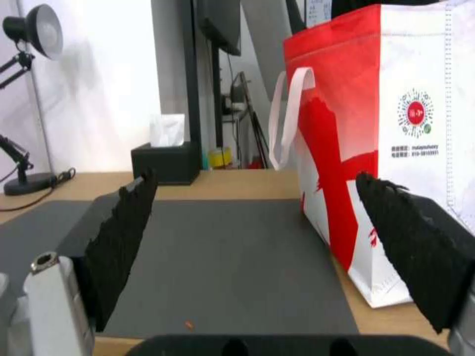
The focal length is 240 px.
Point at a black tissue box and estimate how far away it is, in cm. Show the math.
Position in the image: (175, 164)
Opposite edges: (133, 165), (199, 162)
Size in the image = √((199 − 133)² + (165 − 162)²) = 66 px
Actual size ≈ 22.3 cm
Depth = focal length × actual size ÷ size in the image = 240 × 22.3 ÷ 66 = 81.1 cm
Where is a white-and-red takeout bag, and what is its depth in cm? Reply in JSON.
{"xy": [381, 75], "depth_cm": 29.0}
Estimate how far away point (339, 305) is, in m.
0.331
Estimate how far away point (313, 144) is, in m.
0.372
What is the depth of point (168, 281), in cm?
39.2
